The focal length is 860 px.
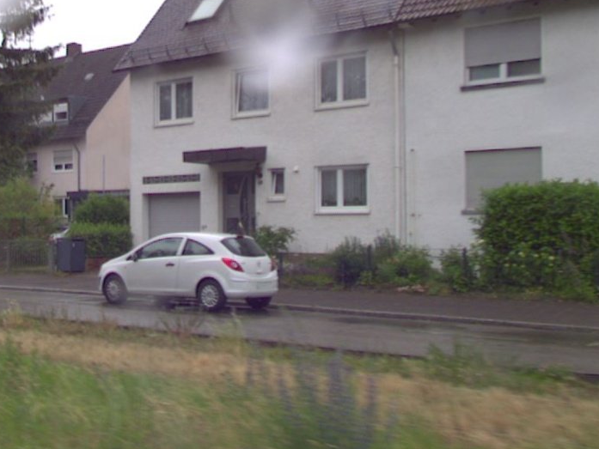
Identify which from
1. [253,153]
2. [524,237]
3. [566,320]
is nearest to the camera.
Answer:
[566,320]

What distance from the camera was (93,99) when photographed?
5462 cm

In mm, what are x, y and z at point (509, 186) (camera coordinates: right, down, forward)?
(4744, -858, 21173)

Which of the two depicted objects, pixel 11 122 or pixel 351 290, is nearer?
pixel 351 290

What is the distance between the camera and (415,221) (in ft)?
73.0

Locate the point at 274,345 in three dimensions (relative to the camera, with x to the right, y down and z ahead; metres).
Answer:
(-0.32, 1.39, 10.26)

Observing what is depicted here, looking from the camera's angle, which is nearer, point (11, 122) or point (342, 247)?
point (342, 247)

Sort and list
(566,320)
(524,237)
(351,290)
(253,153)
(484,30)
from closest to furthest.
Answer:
(566,320) < (524,237) < (351,290) < (484,30) < (253,153)

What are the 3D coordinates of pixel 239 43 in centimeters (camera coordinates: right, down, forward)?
(-174, -506, 2471)

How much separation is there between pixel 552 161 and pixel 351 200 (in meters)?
5.20

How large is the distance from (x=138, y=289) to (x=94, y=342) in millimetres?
6673

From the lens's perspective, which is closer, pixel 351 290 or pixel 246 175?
pixel 351 290

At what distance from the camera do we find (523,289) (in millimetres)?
18183

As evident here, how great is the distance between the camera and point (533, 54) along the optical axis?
2091 centimetres

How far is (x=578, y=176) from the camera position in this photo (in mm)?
20322

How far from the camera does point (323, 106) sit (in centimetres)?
2368

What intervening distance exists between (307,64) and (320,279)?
6459 mm

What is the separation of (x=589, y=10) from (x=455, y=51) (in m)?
3.02

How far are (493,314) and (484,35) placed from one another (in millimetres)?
8134

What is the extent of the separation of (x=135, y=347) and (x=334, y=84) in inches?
594

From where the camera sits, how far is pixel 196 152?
2579 cm

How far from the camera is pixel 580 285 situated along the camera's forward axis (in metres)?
17.6

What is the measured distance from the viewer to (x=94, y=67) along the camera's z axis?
2298 inches
